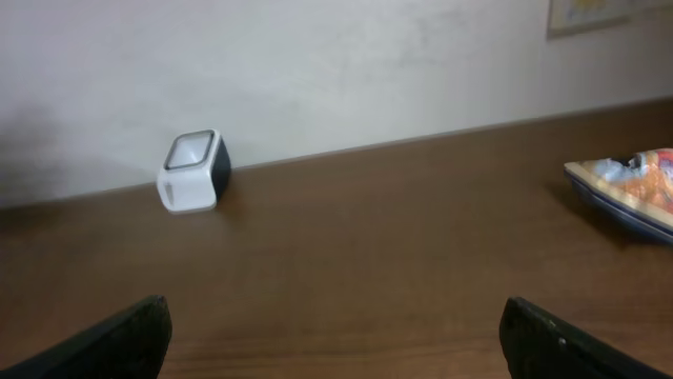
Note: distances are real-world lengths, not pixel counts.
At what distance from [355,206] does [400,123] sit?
0.230 metres

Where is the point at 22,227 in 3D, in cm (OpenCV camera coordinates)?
(-56.5, 7.2, 61.4)

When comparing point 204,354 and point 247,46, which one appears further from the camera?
point 247,46

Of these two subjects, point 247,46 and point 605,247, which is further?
point 247,46

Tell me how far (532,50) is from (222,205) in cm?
56.2

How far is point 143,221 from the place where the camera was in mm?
542

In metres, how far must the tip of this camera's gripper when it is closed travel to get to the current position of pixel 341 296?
0.243

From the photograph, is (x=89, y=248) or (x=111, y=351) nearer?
(x=111, y=351)

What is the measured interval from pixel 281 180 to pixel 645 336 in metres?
0.471

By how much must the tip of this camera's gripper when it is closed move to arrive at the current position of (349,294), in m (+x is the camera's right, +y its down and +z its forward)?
(0.016, 0.067, 0.233)

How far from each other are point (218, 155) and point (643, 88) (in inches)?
28.80

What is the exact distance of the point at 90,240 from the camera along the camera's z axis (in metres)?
0.520

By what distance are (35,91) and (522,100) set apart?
2.806 ft

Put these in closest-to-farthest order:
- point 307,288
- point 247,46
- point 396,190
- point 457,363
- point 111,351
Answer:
1. point 111,351
2. point 457,363
3. point 307,288
4. point 396,190
5. point 247,46

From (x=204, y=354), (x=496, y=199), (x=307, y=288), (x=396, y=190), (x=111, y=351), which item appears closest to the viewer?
(x=111, y=351)

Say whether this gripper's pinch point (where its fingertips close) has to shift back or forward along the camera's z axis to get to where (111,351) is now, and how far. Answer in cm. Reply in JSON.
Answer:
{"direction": "back", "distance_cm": 2.4}

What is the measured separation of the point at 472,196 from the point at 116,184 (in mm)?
664

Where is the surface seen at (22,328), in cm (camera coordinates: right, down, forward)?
(-34.3, 15.5, 37.4)

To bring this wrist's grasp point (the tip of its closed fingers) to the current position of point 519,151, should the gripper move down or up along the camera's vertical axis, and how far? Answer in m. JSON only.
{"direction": "up", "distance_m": 0.091}

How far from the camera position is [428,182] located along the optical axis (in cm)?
47.9

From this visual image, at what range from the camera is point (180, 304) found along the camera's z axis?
36.0 centimetres

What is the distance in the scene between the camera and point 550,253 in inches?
12.73

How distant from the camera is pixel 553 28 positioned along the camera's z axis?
540mm

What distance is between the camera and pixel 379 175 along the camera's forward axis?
20.67 inches

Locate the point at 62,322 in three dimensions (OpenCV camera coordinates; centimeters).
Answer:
(-29.7, 14.7, 37.0)

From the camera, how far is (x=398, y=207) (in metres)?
0.441

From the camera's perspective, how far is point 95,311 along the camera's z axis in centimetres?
37.7
